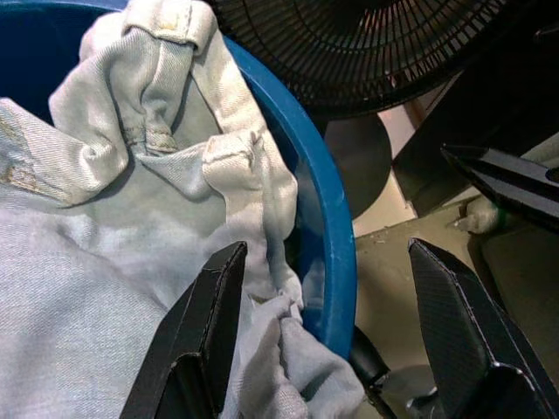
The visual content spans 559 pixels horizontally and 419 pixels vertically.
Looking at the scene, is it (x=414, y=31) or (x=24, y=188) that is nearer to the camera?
(x=24, y=188)

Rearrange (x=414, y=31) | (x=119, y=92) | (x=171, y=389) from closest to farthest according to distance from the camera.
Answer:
(x=171, y=389) < (x=119, y=92) < (x=414, y=31)

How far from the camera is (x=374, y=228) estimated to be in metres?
0.771

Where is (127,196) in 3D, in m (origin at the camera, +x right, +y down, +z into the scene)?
(-0.088, -0.008, 0.201)

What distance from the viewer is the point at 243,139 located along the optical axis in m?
0.174

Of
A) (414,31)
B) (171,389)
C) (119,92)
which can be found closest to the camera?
(171,389)

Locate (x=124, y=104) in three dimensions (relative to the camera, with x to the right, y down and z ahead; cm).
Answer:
(-8.0, -5.4, 17.9)

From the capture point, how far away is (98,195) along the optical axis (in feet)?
0.642

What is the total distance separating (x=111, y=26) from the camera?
161mm

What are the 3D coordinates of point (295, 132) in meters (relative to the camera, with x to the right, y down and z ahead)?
(0.006, -0.039, 0.178)

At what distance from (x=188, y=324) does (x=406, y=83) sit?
16.03 inches

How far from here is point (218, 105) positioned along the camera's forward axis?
182mm

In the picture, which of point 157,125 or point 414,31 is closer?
point 157,125

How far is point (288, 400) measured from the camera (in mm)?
122

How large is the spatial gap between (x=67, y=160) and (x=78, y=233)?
3.7cm

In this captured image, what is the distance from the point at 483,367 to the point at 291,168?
0.444 ft

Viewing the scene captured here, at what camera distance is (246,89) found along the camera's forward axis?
0.594 feet

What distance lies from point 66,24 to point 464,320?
21.6 cm

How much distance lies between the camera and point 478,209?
76.2cm

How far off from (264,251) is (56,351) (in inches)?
3.55

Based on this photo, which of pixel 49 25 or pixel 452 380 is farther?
pixel 49 25

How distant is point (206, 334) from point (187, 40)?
14.0cm

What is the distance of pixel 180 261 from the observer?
0.630ft
